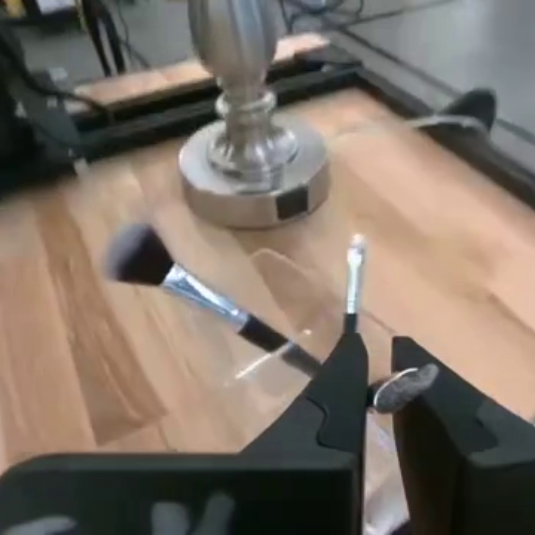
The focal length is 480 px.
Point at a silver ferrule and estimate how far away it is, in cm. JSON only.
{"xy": [179, 283], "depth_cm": 21.6}
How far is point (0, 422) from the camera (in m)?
0.267
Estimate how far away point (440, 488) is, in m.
0.067
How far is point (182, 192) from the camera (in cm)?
41.4
